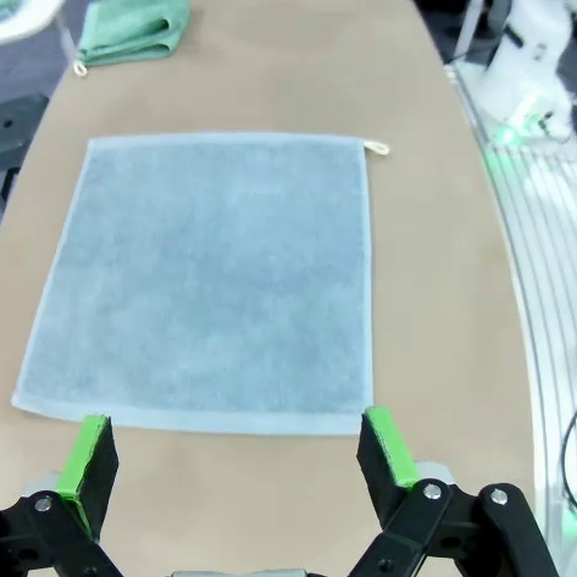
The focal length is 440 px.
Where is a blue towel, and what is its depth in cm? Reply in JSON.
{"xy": [206, 282], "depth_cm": 43.6}
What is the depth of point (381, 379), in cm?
38.4
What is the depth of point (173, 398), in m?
0.393
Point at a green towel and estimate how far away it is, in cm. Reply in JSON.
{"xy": [134, 27], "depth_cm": 60.3}
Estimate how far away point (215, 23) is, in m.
0.634
